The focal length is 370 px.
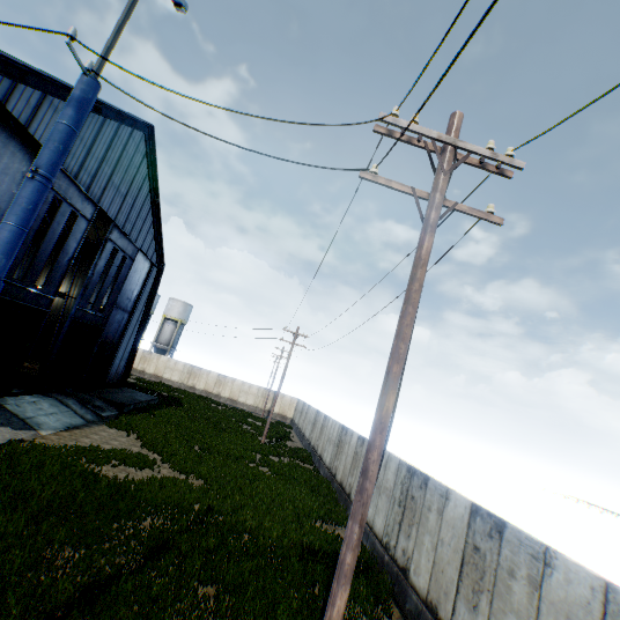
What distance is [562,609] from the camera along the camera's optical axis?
252 inches

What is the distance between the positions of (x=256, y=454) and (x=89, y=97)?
23355 millimetres

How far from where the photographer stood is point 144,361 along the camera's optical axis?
5151 cm

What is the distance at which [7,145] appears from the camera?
13.7 meters

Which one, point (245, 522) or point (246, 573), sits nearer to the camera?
point (246, 573)

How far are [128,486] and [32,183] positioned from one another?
1196cm

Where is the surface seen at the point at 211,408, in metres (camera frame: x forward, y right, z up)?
(40.52, -10.87, -10.82)

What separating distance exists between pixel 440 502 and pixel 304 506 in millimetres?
7773

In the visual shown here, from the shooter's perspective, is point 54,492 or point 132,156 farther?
point 132,156

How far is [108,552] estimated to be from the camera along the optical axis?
9.03m

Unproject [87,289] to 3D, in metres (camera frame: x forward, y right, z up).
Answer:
(21.46, -13.17, 1.20)

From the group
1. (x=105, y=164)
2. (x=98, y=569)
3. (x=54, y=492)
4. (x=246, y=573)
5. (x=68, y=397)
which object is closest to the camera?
(x=98, y=569)

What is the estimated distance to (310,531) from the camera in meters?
14.6

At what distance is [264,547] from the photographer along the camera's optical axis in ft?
39.4

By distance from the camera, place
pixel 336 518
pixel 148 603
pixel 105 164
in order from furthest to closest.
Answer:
pixel 105 164 → pixel 336 518 → pixel 148 603

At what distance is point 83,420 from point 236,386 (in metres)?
33.1

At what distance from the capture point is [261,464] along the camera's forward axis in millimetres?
22700

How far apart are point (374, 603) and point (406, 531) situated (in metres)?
2.26

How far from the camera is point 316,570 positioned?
36.7ft

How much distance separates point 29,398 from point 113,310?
8977 millimetres

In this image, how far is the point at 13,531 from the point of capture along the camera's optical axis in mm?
8382

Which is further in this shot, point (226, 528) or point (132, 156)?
point (132, 156)

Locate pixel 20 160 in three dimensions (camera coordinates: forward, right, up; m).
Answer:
(14.52, -11.76, 6.07)
